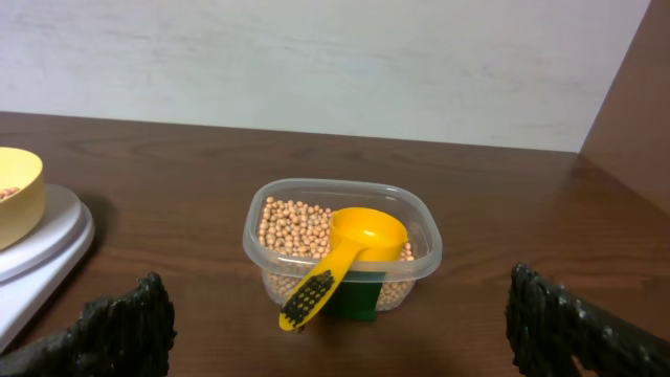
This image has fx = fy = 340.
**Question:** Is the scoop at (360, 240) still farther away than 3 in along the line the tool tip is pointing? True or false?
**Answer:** true

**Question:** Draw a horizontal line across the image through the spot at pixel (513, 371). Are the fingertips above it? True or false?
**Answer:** true

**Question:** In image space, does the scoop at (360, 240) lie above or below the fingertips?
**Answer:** above

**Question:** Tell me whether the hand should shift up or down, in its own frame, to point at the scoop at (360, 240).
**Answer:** down

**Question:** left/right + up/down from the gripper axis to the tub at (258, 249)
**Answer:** left 5.4 cm and down 7.3 cm

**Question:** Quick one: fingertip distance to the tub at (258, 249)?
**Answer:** 16.2 cm

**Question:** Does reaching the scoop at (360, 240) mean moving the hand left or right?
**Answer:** right

